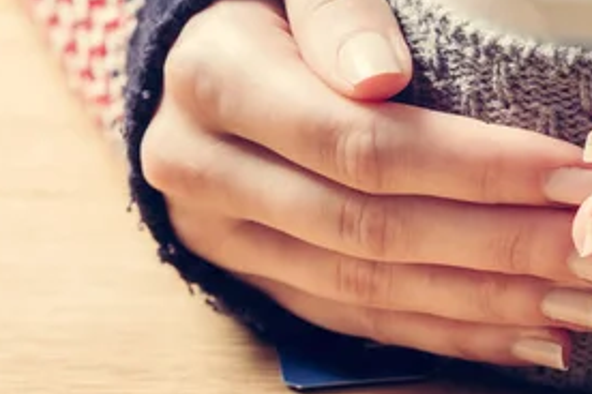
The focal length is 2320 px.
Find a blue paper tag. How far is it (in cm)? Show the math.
Location: (354, 367)
Endpoints: (282, 371), (438, 365)
Apparent size = sqrt((438 - 282)^2 + (371 - 365)^2) = 156 px
Real size: about 3.4 cm
Distance = focal length * real size / apparent size = 2320 * 3.4 / 156 = 50.6 cm
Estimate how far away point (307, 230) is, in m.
0.48
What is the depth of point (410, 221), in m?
0.48
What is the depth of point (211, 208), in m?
0.50
